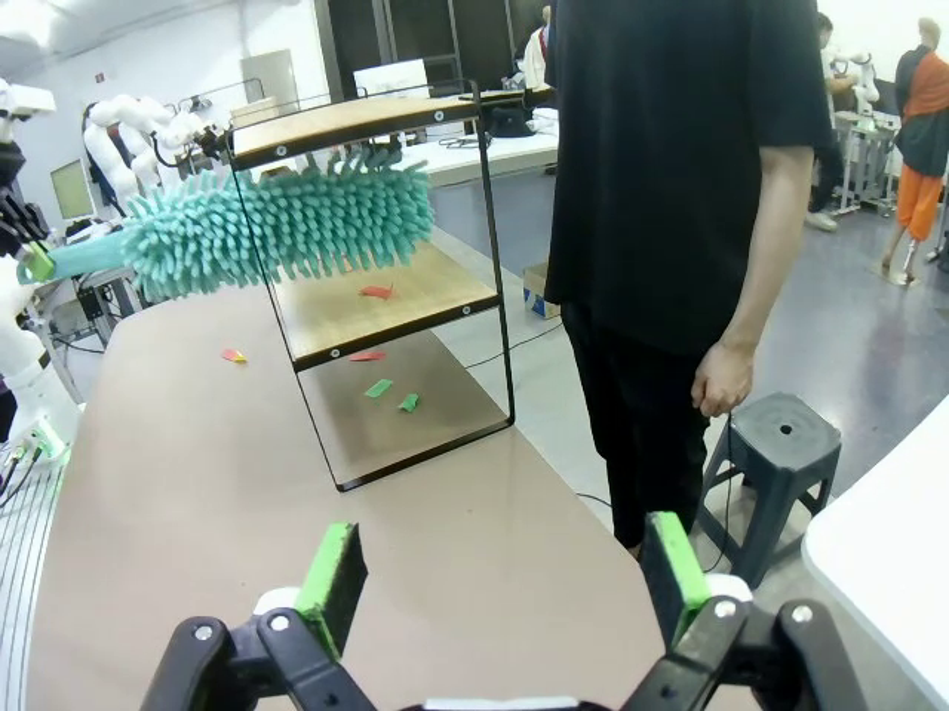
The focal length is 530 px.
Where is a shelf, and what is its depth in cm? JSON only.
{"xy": [389, 304], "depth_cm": 52.2}
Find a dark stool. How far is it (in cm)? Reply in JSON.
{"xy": [779, 446], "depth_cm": 103.7}
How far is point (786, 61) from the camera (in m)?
0.41
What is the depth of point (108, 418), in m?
0.71
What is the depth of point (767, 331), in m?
2.24
